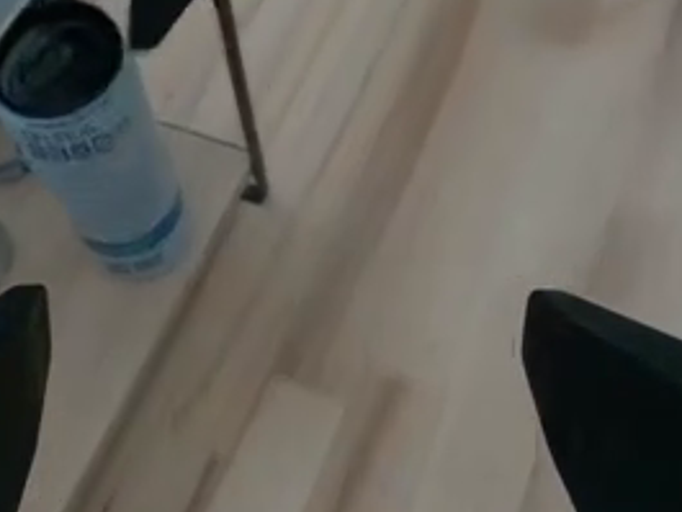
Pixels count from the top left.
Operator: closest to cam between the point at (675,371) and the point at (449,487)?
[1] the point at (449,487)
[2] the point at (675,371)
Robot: [2]
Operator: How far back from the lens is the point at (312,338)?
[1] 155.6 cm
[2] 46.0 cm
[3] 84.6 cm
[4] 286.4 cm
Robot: [2]
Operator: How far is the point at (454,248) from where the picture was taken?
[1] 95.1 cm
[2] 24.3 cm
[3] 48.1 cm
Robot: [3]
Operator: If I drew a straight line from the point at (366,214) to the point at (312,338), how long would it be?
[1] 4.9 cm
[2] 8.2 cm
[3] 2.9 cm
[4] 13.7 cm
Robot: [2]
